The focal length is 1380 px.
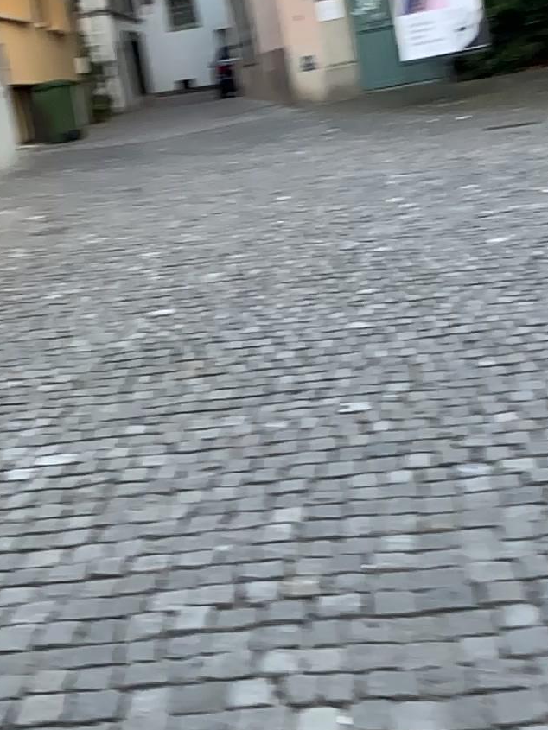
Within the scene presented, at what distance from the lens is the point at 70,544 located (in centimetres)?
360

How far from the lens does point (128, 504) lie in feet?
12.6

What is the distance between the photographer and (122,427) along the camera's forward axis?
460cm

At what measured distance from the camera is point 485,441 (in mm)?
3977

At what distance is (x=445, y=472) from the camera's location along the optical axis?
376 centimetres

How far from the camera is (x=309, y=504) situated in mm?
3670
